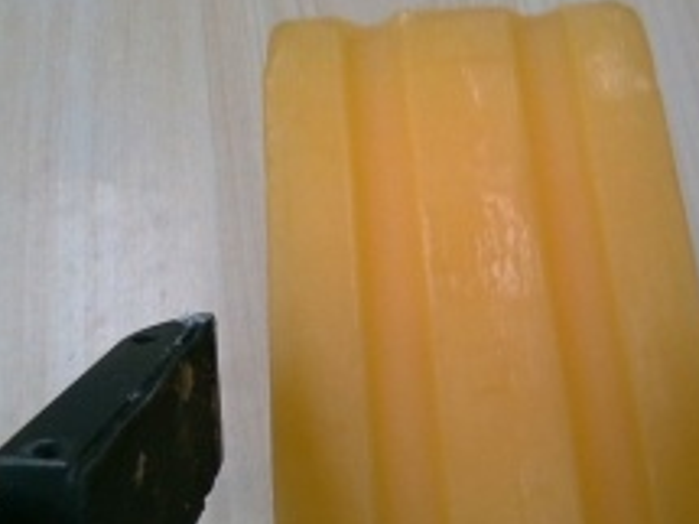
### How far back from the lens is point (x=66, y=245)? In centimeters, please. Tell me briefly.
Point (x=66, y=245) is at a depth of 21.8 cm.

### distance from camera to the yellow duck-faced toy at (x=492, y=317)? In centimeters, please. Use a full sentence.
Relative to the camera, the yellow duck-faced toy at (x=492, y=317) sits at a depth of 11.1 cm.

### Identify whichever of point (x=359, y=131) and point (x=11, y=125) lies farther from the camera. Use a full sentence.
Ranking point (x=359, y=131) and point (x=11, y=125) by depth, the farther comes out as point (x=11, y=125).

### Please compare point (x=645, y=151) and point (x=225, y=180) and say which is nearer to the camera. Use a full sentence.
Comparing how far point (x=645, y=151) and point (x=225, y=180) are from the camera, the nearer is point (x=645, y=151).

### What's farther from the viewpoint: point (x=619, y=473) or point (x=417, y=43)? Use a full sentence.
Seen from the camera, of point (x=619, y=473) and point (x=417, y=43) the further one is point (x=417, y=43).

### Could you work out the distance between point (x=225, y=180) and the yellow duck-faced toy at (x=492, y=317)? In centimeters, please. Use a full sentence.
Going straight from point (x=225, y=180) to the yellow duck-faced toy at (x=492, y=317) covers 13.0 cm.

